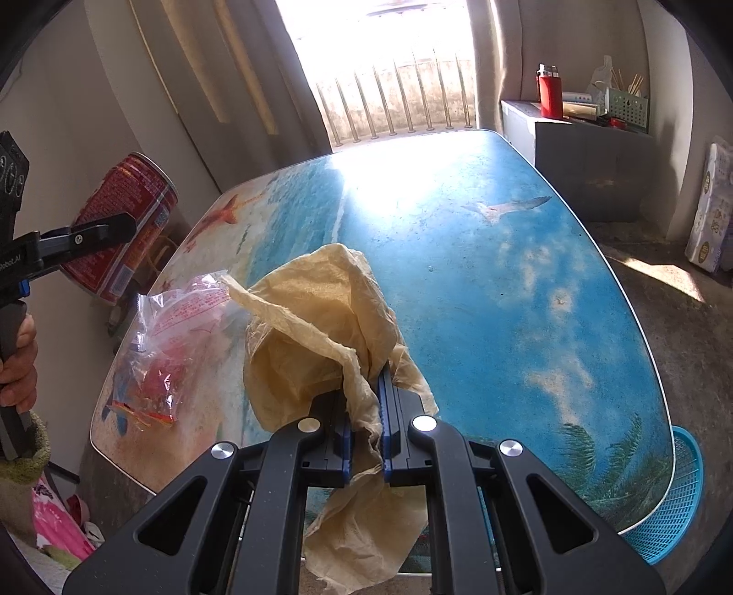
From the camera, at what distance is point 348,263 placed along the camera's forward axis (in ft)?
0.361

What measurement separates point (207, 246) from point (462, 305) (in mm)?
382

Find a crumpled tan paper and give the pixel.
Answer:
[316,321]

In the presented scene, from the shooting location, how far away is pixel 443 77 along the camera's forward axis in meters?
1.469

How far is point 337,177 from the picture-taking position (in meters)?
0.402

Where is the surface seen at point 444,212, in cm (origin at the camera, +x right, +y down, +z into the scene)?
(8.4, -9.3, 27.2)

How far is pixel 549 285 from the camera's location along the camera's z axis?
0.599ft

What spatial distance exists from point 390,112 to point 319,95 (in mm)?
565

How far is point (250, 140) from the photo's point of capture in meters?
1.006

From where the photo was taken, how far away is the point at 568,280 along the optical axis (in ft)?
0.587

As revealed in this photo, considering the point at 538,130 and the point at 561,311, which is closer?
the point at 561,311

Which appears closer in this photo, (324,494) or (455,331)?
(324,494)

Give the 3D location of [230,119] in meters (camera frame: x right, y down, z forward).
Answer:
(-0.582, -0.805, 0.943)

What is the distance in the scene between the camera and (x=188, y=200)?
3.404 ft

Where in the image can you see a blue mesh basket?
[674,504]

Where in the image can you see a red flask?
(550, 92)

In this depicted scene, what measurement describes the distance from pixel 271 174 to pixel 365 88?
5.698ft

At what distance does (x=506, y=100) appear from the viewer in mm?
792

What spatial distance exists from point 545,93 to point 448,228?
80.1 cm

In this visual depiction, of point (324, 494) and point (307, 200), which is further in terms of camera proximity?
point (307, 200)

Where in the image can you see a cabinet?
[591,156]

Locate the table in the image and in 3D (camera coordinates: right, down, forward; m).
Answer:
(527, 275), at (0.129, -0.022, 0.195)
